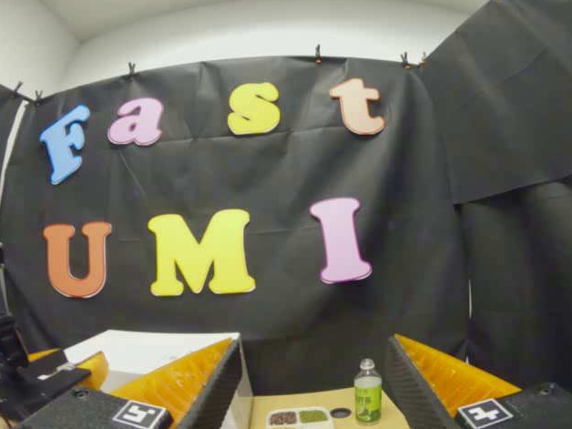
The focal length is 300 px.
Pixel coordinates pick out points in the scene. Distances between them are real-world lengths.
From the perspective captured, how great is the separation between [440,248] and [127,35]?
2.240 m

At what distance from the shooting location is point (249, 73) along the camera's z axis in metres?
1.009

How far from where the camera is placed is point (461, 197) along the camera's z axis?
83.7cm

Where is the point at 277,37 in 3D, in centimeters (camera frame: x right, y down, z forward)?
(-5.9, -100.9, 121.9)

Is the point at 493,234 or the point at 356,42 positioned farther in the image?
the point at 356,42

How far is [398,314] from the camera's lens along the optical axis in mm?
840

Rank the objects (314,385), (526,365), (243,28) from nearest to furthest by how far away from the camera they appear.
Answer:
(526,365), (314,385), (243,28)

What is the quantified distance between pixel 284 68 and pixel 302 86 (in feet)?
0.410

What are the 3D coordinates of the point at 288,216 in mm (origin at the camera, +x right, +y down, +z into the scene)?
(7, 6, 912)

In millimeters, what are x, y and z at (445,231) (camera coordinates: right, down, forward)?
(532, 61, 868)

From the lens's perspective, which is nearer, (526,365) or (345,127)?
(526,365)

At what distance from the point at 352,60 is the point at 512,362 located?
1.385 m

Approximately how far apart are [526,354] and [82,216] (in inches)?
59.09

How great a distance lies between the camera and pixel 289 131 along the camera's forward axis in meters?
0.974

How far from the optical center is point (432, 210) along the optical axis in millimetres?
892

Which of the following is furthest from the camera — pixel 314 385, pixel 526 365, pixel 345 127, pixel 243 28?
pixel 243 28

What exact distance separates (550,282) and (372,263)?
1.803 feet

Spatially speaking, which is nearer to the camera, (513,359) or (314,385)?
(513,359)

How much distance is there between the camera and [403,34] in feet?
3.750

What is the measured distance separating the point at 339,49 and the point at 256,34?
1.645 feet

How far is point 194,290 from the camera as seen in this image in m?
0.861

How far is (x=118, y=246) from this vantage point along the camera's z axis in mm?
875

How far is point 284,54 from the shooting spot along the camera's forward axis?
112.8cm
